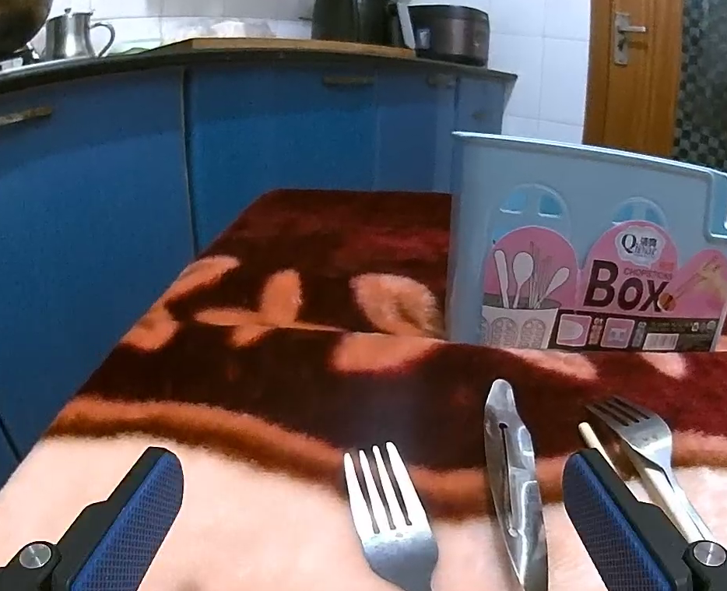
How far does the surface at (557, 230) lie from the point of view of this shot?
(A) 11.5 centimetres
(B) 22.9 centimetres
B

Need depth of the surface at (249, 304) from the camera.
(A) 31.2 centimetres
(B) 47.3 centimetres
A

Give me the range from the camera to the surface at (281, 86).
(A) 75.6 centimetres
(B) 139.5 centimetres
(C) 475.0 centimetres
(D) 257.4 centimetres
A

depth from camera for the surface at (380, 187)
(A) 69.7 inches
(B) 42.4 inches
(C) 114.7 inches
B

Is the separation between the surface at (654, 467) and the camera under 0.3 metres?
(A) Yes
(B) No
A

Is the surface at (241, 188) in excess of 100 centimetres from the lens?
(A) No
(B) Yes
A

